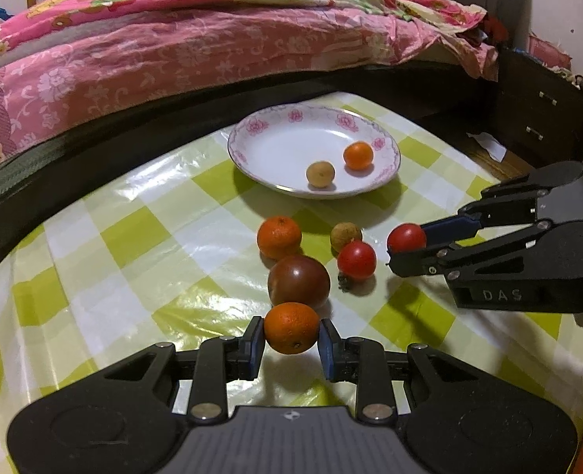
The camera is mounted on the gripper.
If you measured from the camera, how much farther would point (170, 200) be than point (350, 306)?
About 65 millimetres
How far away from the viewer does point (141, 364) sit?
About 80 millimetres
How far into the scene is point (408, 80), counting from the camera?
About 583 millimetres
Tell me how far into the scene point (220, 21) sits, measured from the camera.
About 288 millimetres
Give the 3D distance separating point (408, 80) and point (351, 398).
About 681 millimetres
